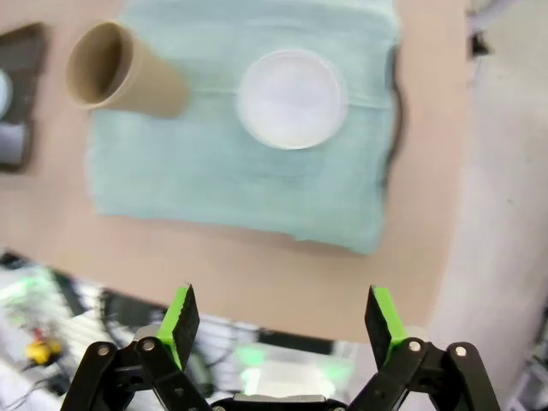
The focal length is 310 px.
Input: In three-dimensional space, how far apart are the spot at pixel (306, 225) and the tan tumbler at (121, 72)? Give it in inches. Digits only.
Output: 11.3
Input: What's the 3D distance the spot at pixel (213, 233) to the mat at (215, 171)? Give it in inches. Digits only.
Output: 3.3
Input: What distance separates the spot at pixel (211, 204) from the spot at pixel (80, 211)? Give it in inches. Digits only.
Output: 9.3
Input: Please report the distance between the lens and the tan tumbler at (121, 72). Give it in inches. Digits only.
Output: 11.7
Input: Now find how far the spot at pixel (530, 253) is from the spot at pixel (170, 55). Give it in inches. Digits only.
Output: 69.1
